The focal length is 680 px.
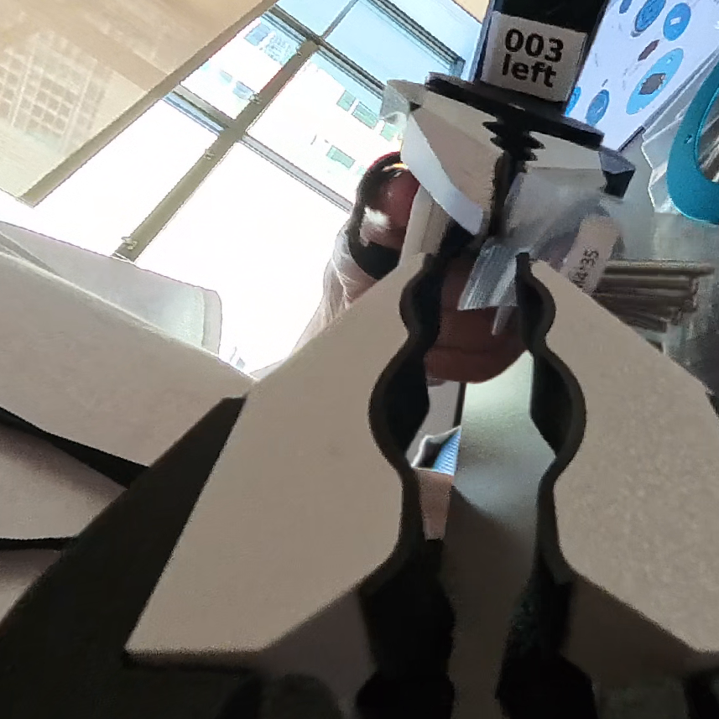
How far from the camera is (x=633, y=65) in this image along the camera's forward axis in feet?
1.189

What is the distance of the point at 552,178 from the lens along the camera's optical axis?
16.2cm

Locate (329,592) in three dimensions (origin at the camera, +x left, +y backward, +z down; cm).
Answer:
(0.2, -7.1, 2.3)

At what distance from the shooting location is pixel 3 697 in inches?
2.69

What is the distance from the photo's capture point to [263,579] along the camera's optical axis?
2.91 inches

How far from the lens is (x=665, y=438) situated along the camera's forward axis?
0.082m

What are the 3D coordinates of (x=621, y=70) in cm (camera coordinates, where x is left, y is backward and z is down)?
(-15.9, -37.5, -17.4)

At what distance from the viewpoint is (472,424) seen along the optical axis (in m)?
0.314

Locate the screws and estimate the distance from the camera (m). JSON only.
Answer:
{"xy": [648, 287], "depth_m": 0.174}

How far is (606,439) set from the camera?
0.083 m

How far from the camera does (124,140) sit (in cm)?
265.2
